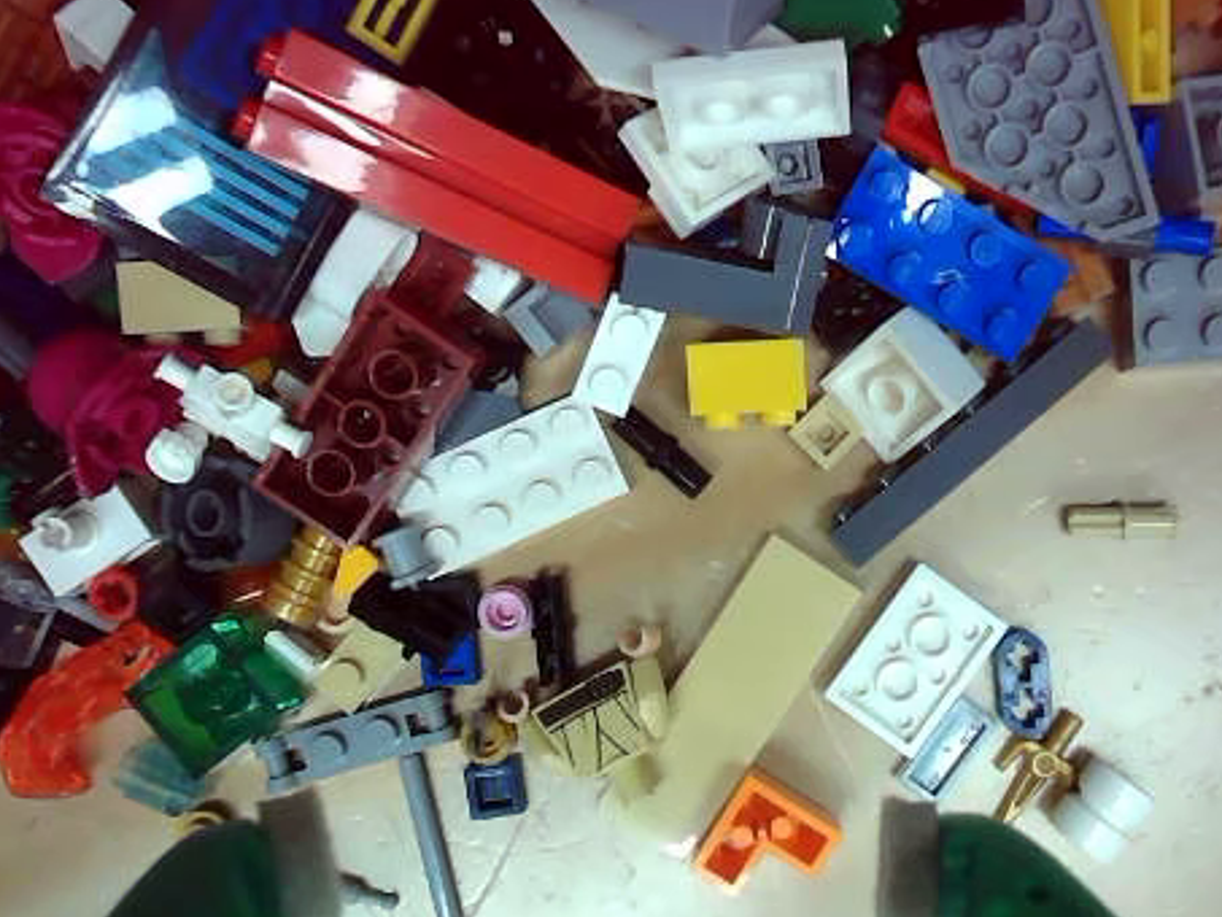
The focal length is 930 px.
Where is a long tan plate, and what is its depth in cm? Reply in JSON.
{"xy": [748, 675], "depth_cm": 22.9}
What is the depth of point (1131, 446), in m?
0.228
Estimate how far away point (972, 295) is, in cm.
20.2
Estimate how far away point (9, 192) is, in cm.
18.6
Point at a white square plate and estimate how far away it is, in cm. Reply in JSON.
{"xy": [918, 654], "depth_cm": 22.6}
